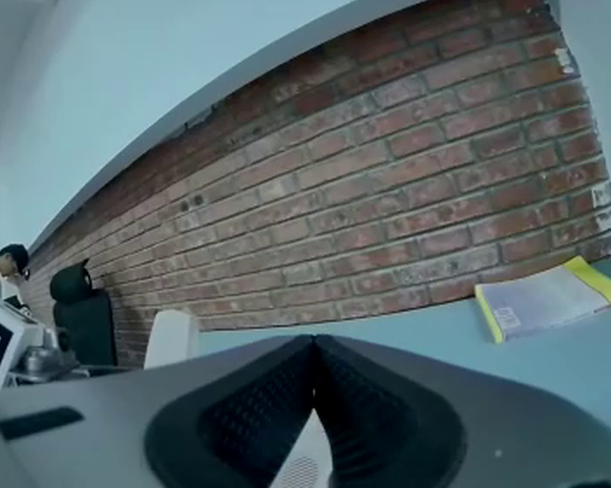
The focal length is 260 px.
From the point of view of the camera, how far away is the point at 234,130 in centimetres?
67.5

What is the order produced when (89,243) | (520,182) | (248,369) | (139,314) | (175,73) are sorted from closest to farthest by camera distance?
(248,369) < (520,182) < (175,73) < (139,314) < (89,243)

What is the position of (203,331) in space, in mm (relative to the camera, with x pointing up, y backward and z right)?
(-320, -911, -368)

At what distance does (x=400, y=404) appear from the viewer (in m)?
0.06

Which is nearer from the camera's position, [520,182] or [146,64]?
[520,182]

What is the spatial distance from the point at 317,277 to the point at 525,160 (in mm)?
558

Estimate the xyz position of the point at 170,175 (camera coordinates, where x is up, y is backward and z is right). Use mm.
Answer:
(221, -813, -458)

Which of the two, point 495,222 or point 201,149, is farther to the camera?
point 201,149

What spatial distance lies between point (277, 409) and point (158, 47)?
864mm

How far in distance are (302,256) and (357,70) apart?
0.48 m

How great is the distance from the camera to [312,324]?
72.0cm

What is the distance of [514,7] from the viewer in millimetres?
328

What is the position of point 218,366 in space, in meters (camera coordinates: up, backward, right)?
(-0.037, -0.075, -0.026)

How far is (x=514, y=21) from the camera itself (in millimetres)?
340

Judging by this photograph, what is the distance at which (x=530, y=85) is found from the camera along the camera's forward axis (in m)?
0.37

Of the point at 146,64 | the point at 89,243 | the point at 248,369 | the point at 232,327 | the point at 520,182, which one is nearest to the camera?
the point at 248,369

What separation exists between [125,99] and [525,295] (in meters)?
1.16

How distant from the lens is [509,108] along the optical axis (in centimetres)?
40.6

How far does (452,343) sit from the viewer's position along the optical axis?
0.43 metres

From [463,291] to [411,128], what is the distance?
386 mm

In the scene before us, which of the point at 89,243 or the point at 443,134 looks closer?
the point at 443,134

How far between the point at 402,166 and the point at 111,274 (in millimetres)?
1348

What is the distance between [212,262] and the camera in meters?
0.82
